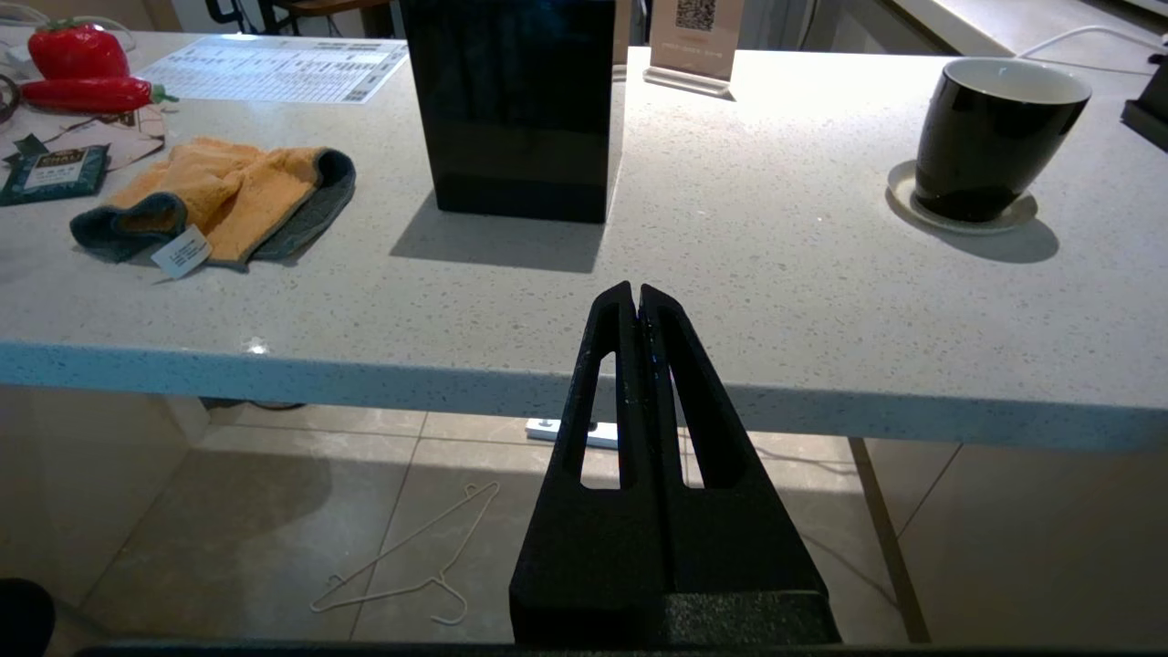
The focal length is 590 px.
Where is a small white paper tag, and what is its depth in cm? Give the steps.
Location: (182, 251)
Opposite edges: (161, 270), (204, 238)
Apparent size = sqrt((204 - 161)**2 + (270 - 238)**2) = 54 px
Real size ~ 3.0 cm
Depth = focal length * real size / apparent size = 590 * 3.0 / 54 = 32.8 cm
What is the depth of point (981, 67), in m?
0.44
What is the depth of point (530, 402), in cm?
31.7
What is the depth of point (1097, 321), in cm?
35.9
